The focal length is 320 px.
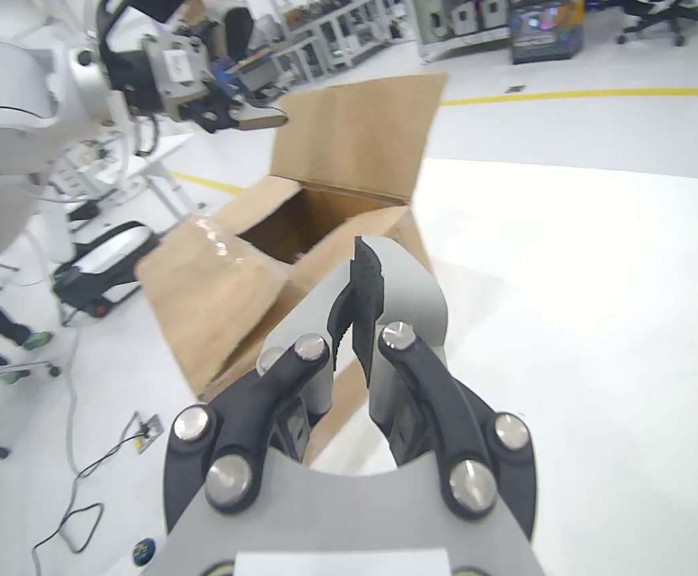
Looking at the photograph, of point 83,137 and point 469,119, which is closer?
point 83,137

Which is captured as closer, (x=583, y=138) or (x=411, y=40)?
(x=583, y=138)

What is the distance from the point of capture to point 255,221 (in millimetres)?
395

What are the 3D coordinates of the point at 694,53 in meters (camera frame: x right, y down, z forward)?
(2.056, -1.376, 1.541)

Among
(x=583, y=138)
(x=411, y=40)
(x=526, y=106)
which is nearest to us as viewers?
(x=583, y=138)

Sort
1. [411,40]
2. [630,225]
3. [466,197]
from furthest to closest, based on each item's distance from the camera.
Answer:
[411,40], [466,197], [630,225]

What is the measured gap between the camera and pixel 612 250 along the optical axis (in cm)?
35.5

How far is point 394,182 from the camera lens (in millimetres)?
308

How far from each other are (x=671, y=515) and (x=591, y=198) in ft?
1.217

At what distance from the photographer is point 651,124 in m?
1.323

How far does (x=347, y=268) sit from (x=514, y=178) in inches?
20.00

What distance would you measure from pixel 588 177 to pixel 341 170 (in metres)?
0.375

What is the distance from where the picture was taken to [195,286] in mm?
326

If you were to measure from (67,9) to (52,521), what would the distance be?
7581 mm

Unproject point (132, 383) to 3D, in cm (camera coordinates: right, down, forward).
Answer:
(-100.7, 44.3, 153.6)

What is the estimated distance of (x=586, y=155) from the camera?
53.76 inches

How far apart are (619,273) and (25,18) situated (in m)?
8.424

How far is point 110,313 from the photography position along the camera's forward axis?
2.080 m

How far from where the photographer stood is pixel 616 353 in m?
0.287

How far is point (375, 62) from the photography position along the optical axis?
13.003 feet

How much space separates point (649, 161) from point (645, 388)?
1.495 m

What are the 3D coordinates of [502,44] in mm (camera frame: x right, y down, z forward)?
(1415, -2254, 2699)

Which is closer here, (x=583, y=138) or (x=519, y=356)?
(x=519, y=356)
